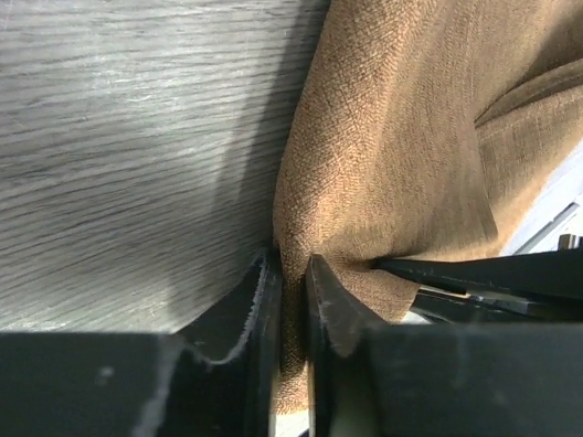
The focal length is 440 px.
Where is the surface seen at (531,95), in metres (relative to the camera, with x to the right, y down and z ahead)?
(0.126, -0.064, 0.221)

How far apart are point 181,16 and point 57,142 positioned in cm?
3.6

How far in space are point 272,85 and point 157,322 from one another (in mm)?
78

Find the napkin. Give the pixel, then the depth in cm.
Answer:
(420, 104), 16.2 cm

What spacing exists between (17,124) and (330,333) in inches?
2.68

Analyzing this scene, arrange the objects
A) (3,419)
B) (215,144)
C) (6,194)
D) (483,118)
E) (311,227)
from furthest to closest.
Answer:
(483,118) > (311,227) > (215,144) > (6,194) > (3,419)

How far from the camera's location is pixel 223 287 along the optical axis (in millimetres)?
146

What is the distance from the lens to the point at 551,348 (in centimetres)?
3.3

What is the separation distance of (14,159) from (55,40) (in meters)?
0.024

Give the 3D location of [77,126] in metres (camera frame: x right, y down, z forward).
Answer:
(-0.042, -0.018, 0.086)

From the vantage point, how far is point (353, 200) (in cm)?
14.8

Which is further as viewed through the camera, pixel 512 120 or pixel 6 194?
pixel 512 120

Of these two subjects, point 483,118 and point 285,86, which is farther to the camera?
point 483,118

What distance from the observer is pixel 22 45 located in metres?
0.073

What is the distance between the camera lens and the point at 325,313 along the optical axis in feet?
0.290

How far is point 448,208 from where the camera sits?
208 millimetres

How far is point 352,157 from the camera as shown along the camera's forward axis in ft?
0.420

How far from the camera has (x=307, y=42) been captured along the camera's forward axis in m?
0.116
